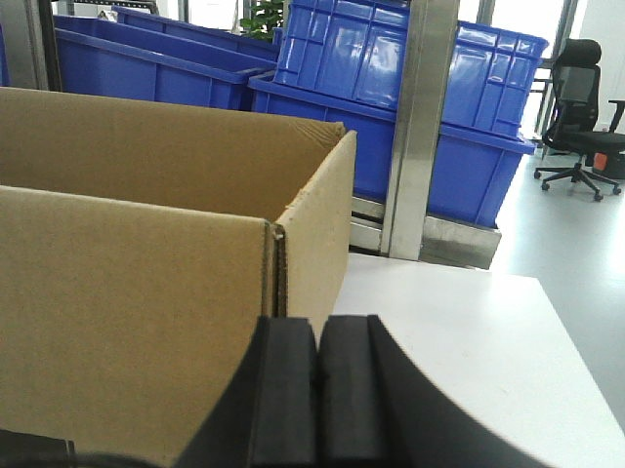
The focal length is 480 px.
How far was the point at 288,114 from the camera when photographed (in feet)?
2.633

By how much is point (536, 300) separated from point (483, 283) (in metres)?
0.076

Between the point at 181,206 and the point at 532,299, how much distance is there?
0.519 m

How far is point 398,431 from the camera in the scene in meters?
0.070

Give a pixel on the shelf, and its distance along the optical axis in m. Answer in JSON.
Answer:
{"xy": [425, 128], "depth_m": 0.750}

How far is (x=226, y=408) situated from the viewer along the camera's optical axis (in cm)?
7.8

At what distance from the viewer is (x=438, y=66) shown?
716mm

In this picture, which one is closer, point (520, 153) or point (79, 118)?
point (79, 118)

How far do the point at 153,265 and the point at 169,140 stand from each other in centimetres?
30.1

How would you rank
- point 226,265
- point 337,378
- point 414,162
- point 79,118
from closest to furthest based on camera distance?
point 337,378 < point 226,265 < point 79,118 < point 414,162

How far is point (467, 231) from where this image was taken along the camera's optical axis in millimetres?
845

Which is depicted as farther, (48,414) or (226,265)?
(48,414)

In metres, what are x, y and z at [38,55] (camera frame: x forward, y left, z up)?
(0.794, 0.446, 0.266)

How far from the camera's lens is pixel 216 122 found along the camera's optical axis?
0.481 metres

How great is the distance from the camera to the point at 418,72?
0.724m

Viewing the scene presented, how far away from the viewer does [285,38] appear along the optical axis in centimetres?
76.9

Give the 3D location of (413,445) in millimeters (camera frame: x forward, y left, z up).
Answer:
(66, -14, -31)

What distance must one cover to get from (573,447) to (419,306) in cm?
25.4
